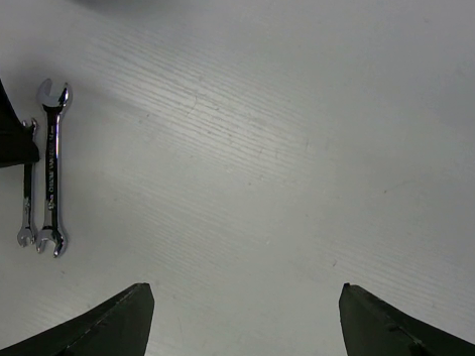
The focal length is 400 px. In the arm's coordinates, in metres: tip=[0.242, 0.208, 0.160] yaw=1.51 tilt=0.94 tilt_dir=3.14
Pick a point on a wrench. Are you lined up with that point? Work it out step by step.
Wrench: pixel (55, 105)
Where the gripper would land if lowered straight down: (264, 281)
Gap right in the picture ≈ -0.173 m
Gap up in the picture ≈ 0.148 m
Picture right, in the arm's axes = (cos(yaw), sin(yaw)) = (cos(1.51), sin(1.51)) = (0.061, 0.998)
Picture up, in the arm's axes = (-sin(yaw), cos(yaw)) = (-0.998, 0.061)
Move = gap right * picture right + gap up * picture up = -0.173 * (0.061, 0.998) + 0.148 * (-0.998, 0.061) = (-0.158, -0.164) m
Target = tip + move = (0.242, 0.208) + (-0.158, -0.164) = (0.084, 0.044) m
Length of the move = sqrt((-0.158)^2 + (-0.164)^2) = 0.228 m
Lined up (within 0.02 m)? 0.228 >= 0.02, so no
